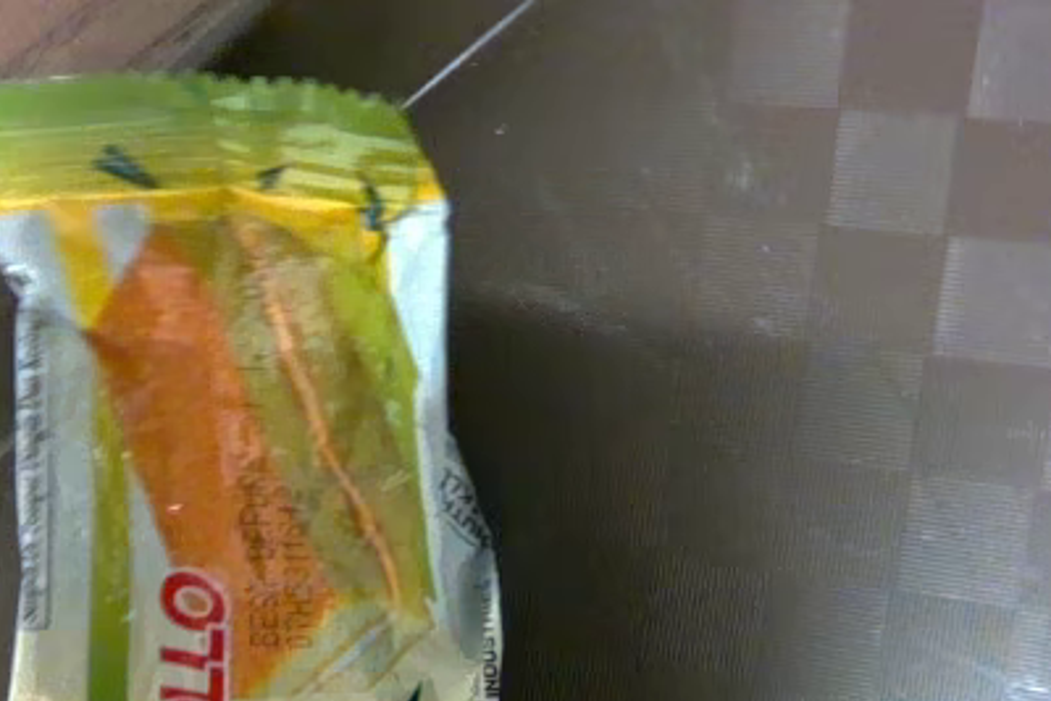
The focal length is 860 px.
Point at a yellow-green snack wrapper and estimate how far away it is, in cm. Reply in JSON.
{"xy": [206, 213], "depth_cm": 8.5}
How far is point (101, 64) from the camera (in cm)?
11.6
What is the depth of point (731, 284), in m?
0.096
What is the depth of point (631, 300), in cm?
9.8
